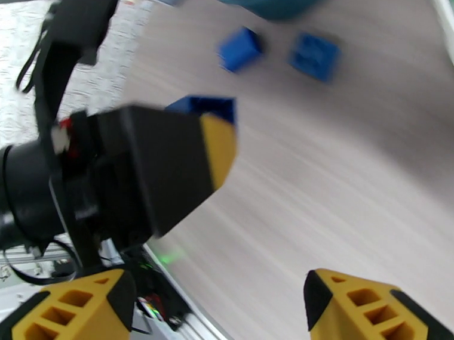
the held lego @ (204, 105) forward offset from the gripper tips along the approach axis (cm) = 9
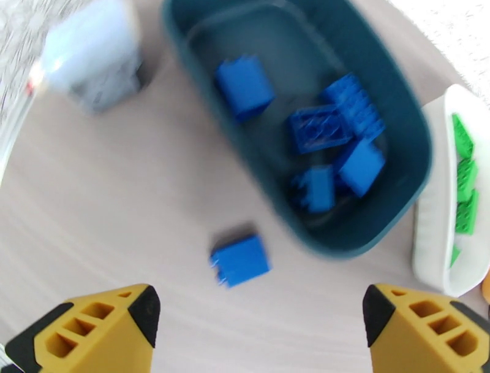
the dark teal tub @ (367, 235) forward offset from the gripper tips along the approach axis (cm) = 8
